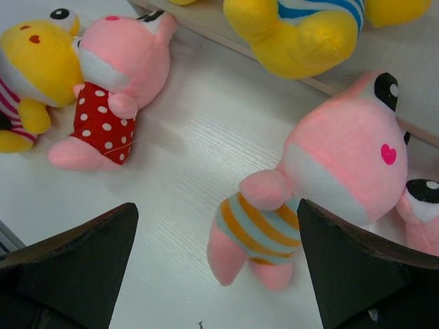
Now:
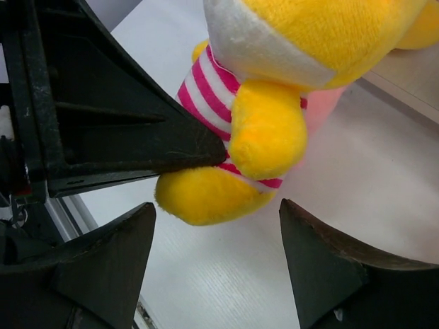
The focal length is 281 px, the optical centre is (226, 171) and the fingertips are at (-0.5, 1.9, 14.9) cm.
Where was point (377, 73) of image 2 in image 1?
[194, 23]
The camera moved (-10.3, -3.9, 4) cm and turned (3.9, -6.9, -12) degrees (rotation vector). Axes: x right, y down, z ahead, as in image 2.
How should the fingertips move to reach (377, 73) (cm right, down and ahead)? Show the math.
In image 1: (194, 23)
Lens distortion: small
With the camera's turn undone = (194, 23) rotated by (-3.9, 6.9, 12) degrees = (257, 47)
Parallax in x = 257 - 377 = -120 px
Pixels from centre = 257 - 226 = 31 px
Depth = (focal length × move right - pixels from centre × move ahead) / parallax = (281 × (-10.3) - 31 × 4) / (-120) = (-2894.3 - 124) / (-120) = -3018.3 / (-120) = 25.2 cm
Right of the camera ≈ 13.8 cm
Down from the camera ≈ -8.9 cm
From the fingertips = (right, down, depth) - fingertips = (13.8, -8.9, 25.2) - (-0.5, 1.9, 14.9) = (14.3, -10.8, 10.3) cm
Between the fingers? no
